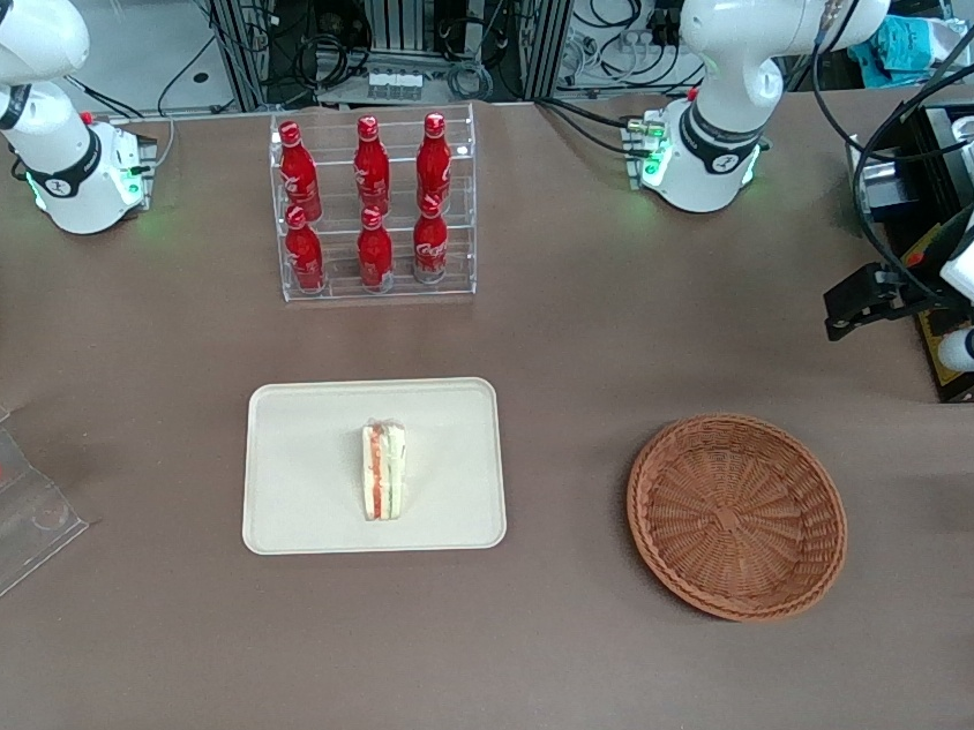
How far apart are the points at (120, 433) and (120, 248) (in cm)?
34.1
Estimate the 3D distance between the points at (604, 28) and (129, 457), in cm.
200.5
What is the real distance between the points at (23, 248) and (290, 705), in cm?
88.3
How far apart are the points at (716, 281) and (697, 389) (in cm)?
19.4
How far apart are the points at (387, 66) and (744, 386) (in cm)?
160.1
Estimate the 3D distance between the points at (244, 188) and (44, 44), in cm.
40.5
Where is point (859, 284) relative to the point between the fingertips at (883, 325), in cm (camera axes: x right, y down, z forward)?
-7.1, -2.2, -8.0
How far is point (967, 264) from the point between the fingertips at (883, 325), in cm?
21.4
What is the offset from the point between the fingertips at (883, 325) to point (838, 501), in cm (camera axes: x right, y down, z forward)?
17.3, 19.2, 35.7
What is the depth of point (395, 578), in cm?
106.0
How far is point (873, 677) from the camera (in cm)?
98.2
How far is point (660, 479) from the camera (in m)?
1.07
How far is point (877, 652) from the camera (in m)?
0.99
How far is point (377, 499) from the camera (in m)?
1.08
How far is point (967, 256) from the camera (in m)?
0.46
